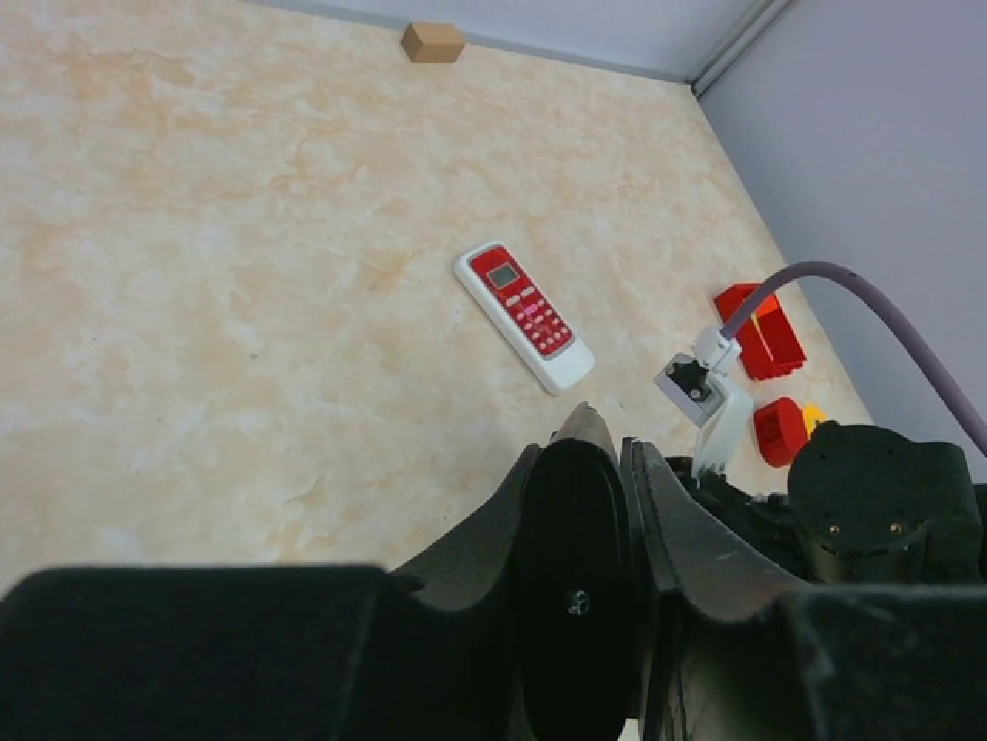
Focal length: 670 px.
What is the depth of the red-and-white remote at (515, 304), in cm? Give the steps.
Actual span ≈ 13.2 cm
Edges: (472, 251), (577, 380)
Span in the image = √((577 − 472)² + (380 − 251)²) = 166 px
Depth = focal length × actual span ÷ span in the image = 670 × 13.2 ÷ 166 = 53.3 cm
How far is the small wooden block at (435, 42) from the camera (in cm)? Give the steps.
Actual span ≈ 5.5 cm
Edges: (401, 42), (463, 42)
Span in the image = 463 − 401 = 62 px
Depth = focal length × actual span ÷ span in the image = 670 × 5.5 ÷ 62 = 59.4 cm
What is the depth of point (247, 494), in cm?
37.1
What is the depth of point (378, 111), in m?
0.556
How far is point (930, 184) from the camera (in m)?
0.766
